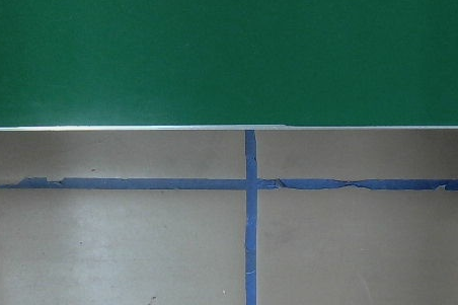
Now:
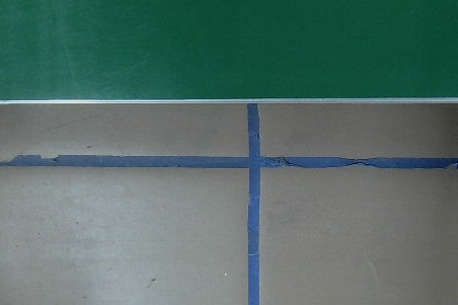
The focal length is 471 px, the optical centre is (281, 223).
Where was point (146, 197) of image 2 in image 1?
[147, 217]
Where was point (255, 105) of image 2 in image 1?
[252, 131]
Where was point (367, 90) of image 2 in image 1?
[357, 118]
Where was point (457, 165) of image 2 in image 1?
[445, 187]
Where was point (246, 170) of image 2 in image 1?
[244, 192]
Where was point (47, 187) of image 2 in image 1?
[52, 209]
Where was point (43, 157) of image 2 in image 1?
[49, 180]
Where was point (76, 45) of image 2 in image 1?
[83, 76]
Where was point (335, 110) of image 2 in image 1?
[329, 135]
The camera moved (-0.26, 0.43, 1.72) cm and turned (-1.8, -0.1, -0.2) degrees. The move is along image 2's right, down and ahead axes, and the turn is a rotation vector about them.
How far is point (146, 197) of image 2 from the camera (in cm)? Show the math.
In image 1: (147, 217)
Lens distortion: small
Corrected for the turn = (147, 217) rotated by (1.8, 0.1, 0.2) degrees = (148, 202)
Parallax in y = 202 − 197 = 5 px, too small to triangulate
Depth by eye ≈ 42.7 cm
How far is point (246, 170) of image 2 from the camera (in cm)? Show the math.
In image 1: (244, 192)
Lens distortion: small
Corrected for the turn = (244, 192) rotated by (1.8, 0.1, 0.2) degrees = (245, 177)
Parallax in y = 177 − 170 = 7 px, too small to triangulate
Depth by eye ≈ 42.3 cm
